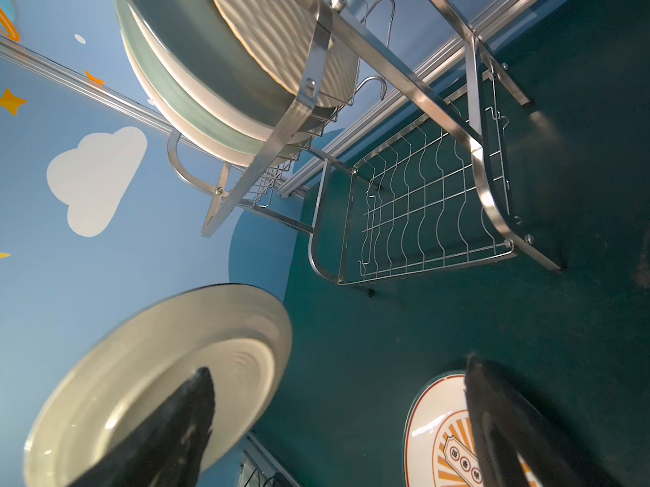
Measured in 3D, the distance from pixel x=371, y=238 to pixel x=204, y=77 is 45.4 centimeters.
For pixel x=204, y=77 versus pixel x=453, y=253, closer to the camera is pixel x=204, y=77.
Pixel x=591, y=424 appears at a camera distance of 24.9 centimeters.
The camera sees pixel x=614, y=26 at a depth of 31.2 centimeters.
